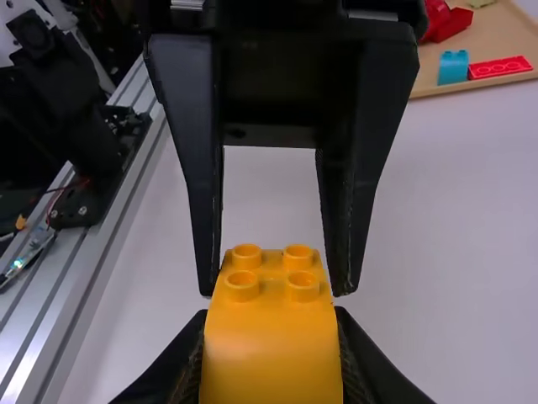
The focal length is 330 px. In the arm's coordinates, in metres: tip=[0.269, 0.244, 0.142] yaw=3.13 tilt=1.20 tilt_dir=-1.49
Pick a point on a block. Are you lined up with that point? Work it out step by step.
Block: pixel (455, 62)
Going straight down, the gripper lands at: (272, 326)
Error right in the image ~ 0.203 m
Error up in the image ~ 0.366 m
Image right, in the arm's axes = (cos(yaw), sin(yaw)) = (cos(3.13), sin(3.13)) = (-1.000, 0.012)
Image up, in the arm's axes = (-sin(yaw), cos(yaw)) = (-0.012, -1.000)
Move = error right * image right + error up * image up = 0.203 * (-1.000, 0.012) + 0.366 * (-0.012, -1.000) = (-0.207, -0.364) m
Target = tip + move = (0.269, 0.244) + (-0.207, -0.364) = (0.062, -0.120) m
Length of the move = sqrt((-0.207)**2 + (-0.364)**2) = 0.419 m
Lined up (within 0.02 m)? 0.419 >= 0.02, so no
